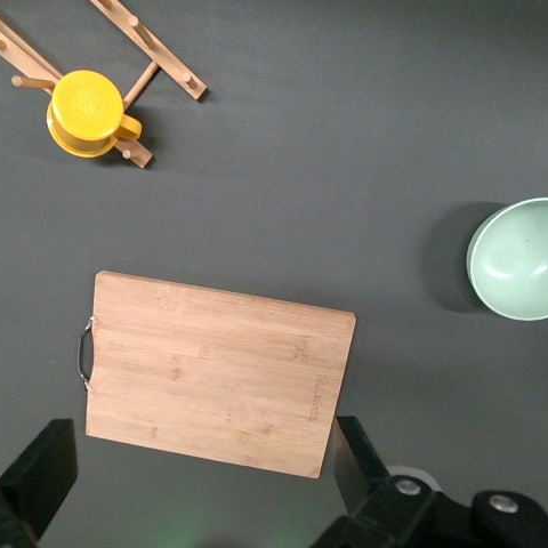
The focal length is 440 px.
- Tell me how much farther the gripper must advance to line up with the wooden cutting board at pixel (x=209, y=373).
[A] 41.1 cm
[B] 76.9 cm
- [A]
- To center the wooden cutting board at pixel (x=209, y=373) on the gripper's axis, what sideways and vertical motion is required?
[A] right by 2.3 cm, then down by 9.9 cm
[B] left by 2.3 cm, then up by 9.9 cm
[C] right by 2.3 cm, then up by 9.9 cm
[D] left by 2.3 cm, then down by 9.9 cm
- [D]
